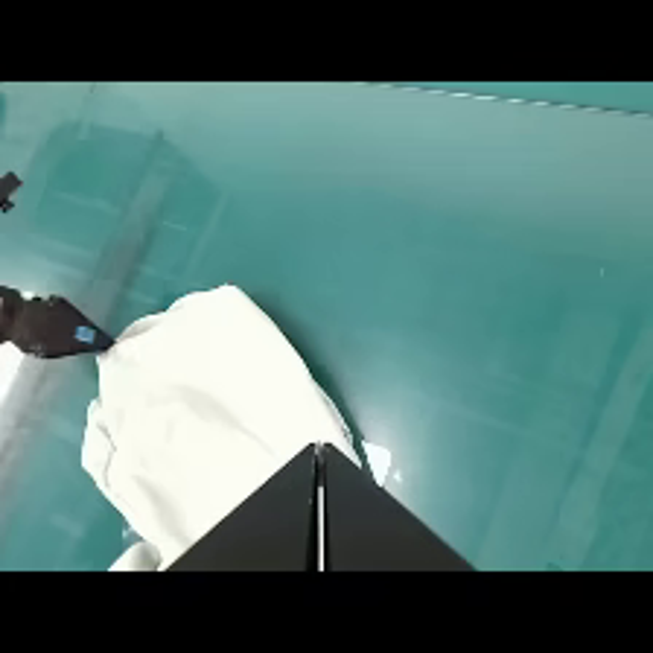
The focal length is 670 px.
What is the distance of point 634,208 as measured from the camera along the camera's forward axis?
0.562 metres

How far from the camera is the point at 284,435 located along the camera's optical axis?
21.53 inches

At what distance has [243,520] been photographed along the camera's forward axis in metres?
0.122

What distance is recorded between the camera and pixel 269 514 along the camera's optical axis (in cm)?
12.5

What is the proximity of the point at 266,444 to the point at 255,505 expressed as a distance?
424 millimetres

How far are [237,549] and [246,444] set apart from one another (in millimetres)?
449

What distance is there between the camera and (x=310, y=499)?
133mm

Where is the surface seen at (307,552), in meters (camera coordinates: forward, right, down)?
(0.113, 0.004, 0.032)

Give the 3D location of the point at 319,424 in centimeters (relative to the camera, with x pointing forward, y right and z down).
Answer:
(53.9, 2.9, 5.0)

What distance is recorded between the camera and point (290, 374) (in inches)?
22.05

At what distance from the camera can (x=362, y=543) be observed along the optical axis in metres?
0.118

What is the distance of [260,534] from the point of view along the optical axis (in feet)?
0.382

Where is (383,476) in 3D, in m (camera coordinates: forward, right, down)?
(0.579, 0.086, 0.099)

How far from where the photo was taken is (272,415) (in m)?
0.556
